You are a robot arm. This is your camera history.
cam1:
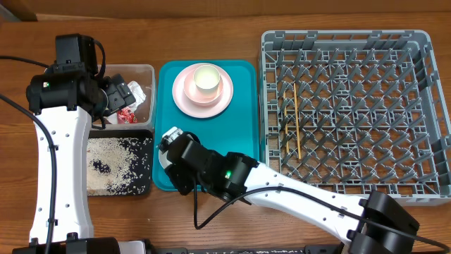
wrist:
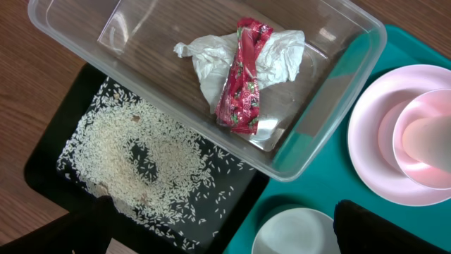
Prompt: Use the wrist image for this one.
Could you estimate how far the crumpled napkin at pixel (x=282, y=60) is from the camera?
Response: about 273 mm

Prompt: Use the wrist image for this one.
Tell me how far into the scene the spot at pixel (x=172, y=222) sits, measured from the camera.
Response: about 325 mm

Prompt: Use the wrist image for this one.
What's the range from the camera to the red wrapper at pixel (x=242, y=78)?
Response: about 259 mm

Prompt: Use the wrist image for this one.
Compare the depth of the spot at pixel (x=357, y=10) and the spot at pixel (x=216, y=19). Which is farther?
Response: the spot at pixel (x=216, y=19)

